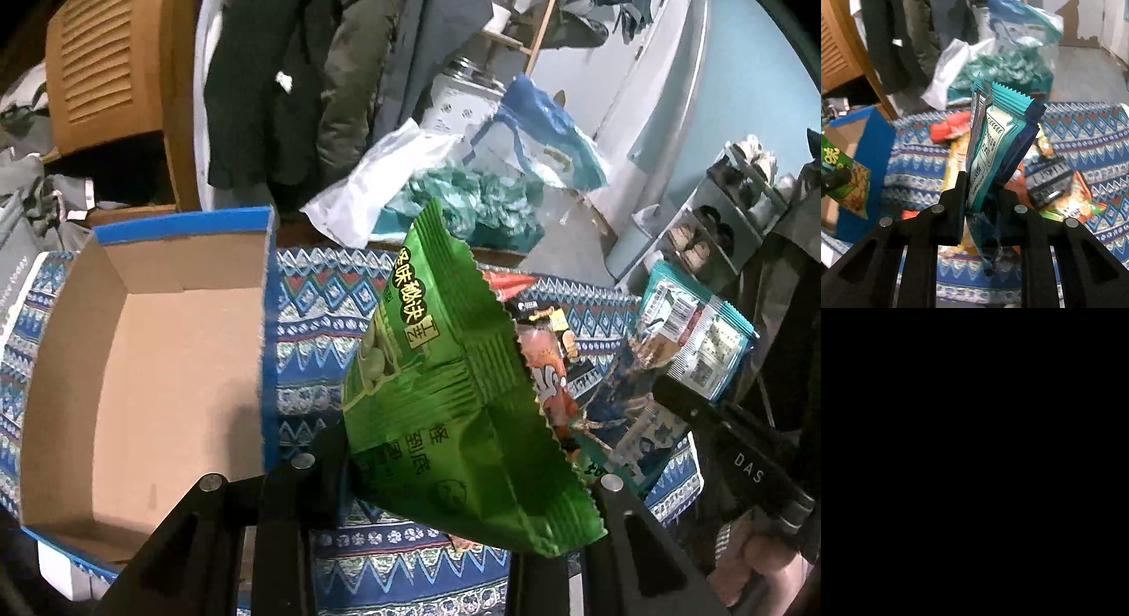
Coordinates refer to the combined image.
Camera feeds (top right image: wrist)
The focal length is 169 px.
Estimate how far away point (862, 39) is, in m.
0.50
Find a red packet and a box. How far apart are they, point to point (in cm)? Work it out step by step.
Red packet: at (950, 127), depth: about 31.2 cm
Box: at (876, 144), depth: about 33.0 cm
Difference in the image plane: about 18.0 cm
Depth difference = 33.0 - 31.2 = 1.8 cm
Straight-line distance = sqrt(difference in the image plane^2 + depth difference^2) = sqrt(18.0^2 + 1.8^2) = 18.1 cm
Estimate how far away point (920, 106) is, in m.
0.86
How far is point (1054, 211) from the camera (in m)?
0.20
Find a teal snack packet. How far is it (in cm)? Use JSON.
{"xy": [999, 144], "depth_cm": 7.4}
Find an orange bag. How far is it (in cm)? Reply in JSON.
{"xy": [1082, 204], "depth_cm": 18.6}
